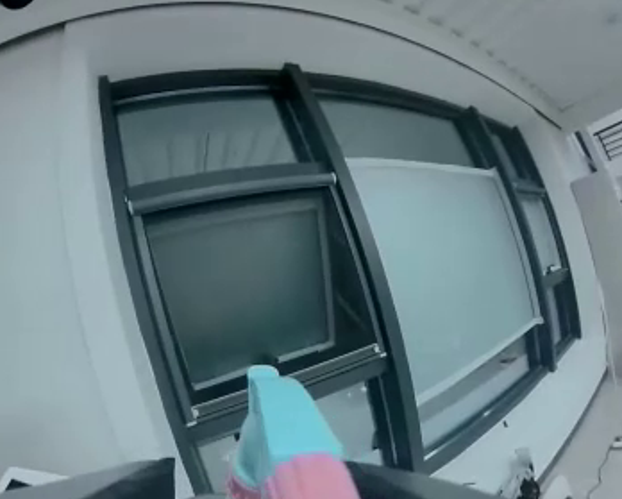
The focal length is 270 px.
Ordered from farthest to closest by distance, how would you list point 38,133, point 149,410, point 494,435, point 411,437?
point 494,435, point 411,437, point 38,133, point 149,410

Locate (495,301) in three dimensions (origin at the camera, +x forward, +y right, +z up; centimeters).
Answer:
(175.3, 129.0, -28.1)

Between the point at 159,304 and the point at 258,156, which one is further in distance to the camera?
the point at 258,156

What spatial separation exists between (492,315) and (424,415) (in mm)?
809

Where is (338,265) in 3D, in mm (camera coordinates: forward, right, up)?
(1347, 135, -75)

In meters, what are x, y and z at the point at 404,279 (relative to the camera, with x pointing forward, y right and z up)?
(1.407, 0.485, -0.141)

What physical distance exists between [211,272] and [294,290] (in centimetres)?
40.7

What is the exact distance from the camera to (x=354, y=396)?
1.380 m

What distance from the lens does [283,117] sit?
1.579 m

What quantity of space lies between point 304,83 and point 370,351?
144.4cm

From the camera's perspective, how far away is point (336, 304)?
1.372 m

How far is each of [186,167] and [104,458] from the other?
1236mm

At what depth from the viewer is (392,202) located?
5.101 ft

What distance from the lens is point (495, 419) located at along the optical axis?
4.561 ft

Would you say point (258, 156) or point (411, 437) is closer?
point (411, 437)

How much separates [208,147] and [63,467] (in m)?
1.424

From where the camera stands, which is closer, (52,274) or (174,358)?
(52,274)

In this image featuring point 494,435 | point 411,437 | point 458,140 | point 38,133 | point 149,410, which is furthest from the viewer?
point 458,140

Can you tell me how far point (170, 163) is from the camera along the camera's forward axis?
1208mm

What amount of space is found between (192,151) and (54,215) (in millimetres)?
816

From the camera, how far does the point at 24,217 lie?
1.703ft

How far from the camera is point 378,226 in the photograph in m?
1.444

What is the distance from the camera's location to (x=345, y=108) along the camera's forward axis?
1787mm
